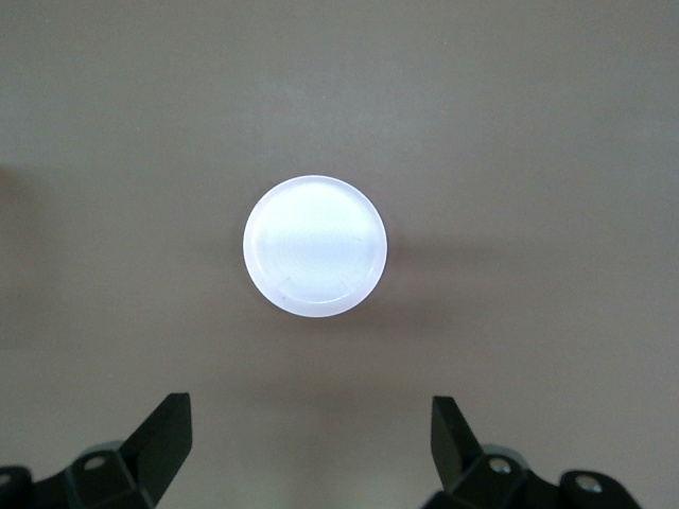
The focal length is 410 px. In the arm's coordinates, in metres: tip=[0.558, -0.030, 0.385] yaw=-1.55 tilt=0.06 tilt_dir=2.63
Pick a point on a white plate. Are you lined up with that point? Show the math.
White plate: pixel (315, 244)
Where the gripper would land: (339, 253)
Gap right in the picture: about -0.031 m
Gap up in the picture: about 0.012 m
Picture right, in the arm's axes = (cos(yaw), sin(yaw)) = (cos(-1.55), sin(-1.55)) = (0.021, -1.000)
Picture up, in the arm's axes = (-sin(yaw), cos(yaw)) = (1.000, 0.021)
Move = gap right * picture right + gap up * picture up = -0.031 * (0.021, -1.000) + 0.012 * (1.000, 0.021) = (0.011, 0.031) m
Goal = tip + move = (0.558, -0.030) + (0.011, 0.031) = (0.569, 0.001) m
Length of the move = sqrt(0.011^2 + 0.031^2) = 0.033 m
Lined up (within 0.02 m)? 0.033 >= 0.02, so no
